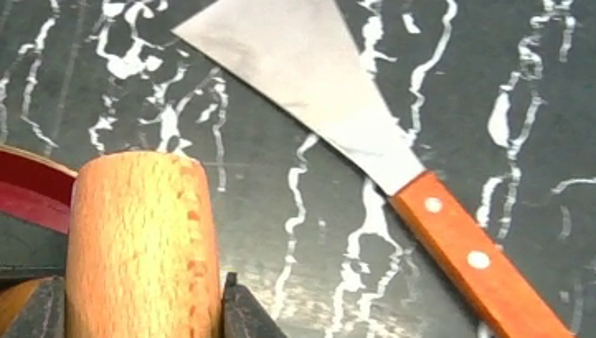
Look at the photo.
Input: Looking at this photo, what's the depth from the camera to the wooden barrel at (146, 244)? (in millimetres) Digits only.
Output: 126
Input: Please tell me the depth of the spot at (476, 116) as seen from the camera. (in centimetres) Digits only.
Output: 36.9
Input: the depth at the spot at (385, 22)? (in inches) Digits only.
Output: 14.7
